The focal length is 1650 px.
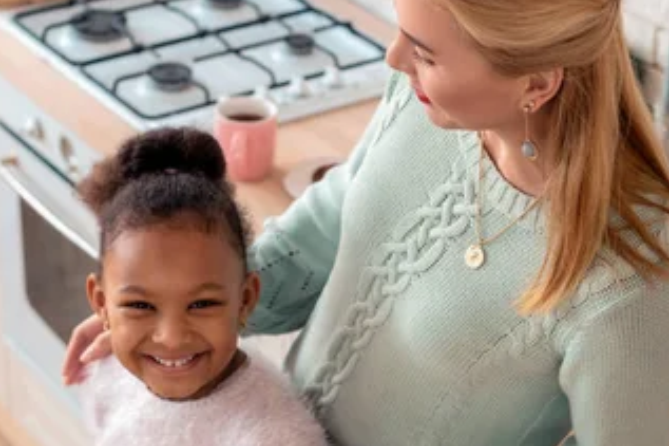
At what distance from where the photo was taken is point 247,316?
5.98 ft

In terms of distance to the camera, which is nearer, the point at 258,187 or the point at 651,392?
the point at 651,392

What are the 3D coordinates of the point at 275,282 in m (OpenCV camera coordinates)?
(-0.07, 0.07, 1.97)

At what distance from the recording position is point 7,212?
2924 millimetres

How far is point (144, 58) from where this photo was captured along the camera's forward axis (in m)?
2.81

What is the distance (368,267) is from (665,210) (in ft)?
1.15

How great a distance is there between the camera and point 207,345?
171 cm

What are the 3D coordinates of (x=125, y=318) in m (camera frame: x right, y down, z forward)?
(-0.21, 0.10, 1.68)

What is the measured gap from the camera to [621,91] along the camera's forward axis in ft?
5.08

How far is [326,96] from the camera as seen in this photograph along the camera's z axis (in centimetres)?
271

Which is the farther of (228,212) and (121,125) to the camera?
(121,125)

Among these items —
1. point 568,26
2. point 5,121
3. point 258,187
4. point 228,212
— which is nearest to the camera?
point 568,26

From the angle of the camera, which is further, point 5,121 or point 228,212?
point 5,121

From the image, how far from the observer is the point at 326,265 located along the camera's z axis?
197 cm

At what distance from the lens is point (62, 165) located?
2.66 m

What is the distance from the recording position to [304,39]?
2864 millimetres

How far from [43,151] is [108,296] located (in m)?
1.06

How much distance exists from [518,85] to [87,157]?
1219mm

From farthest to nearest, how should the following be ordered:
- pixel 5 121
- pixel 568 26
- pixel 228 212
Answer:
pixel 5 121 → pixel 228 212 → pixel 568 26

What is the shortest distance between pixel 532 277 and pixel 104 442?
55 cm

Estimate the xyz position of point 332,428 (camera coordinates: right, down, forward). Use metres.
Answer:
(0.00, 0.23, 1.84)

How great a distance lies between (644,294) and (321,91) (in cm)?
127

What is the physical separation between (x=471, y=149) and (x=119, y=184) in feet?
1.22
